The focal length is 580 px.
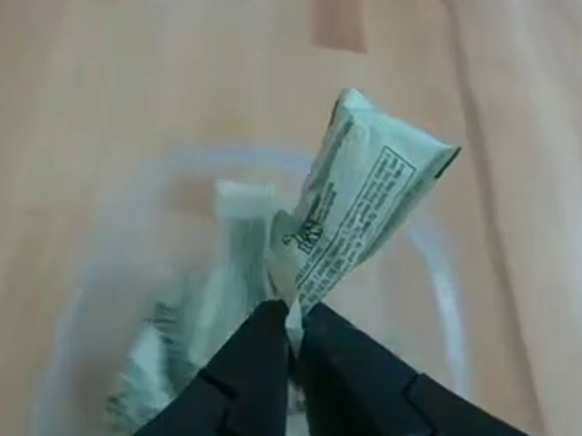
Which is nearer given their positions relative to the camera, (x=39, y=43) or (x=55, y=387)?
(x=55, y=387)

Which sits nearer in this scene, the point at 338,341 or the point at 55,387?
the point at 338,341

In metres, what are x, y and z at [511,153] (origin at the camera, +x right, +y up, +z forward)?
(0.092, 0.027, 0.252)

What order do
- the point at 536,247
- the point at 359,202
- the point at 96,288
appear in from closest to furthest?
the point at 359,202 < the point at 96,288 < the point at 536,247

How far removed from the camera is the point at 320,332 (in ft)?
0.300

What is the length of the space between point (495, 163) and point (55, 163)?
17.4cm

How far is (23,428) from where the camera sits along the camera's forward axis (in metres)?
0.156

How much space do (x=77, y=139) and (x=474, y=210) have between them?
0.155 metres

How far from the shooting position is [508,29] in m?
0.297

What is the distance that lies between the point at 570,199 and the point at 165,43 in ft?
0.592

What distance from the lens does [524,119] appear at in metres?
0.264

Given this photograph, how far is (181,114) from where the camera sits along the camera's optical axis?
0.228 metres

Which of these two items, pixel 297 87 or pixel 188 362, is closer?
pixel 188 362

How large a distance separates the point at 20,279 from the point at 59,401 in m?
0.042

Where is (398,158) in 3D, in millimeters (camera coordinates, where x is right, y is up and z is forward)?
(19, 11, 107)

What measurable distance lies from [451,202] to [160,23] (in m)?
0.145

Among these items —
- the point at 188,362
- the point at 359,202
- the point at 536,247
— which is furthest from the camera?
the point at 536,247

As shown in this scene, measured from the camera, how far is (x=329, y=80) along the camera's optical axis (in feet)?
0.835

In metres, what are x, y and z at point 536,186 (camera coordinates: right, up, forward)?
(0.100, 0.013, 0.244)

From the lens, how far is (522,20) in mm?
304

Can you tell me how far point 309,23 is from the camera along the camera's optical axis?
0.272 meters

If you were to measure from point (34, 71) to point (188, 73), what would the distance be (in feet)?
0.202

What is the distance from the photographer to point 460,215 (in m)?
0.228
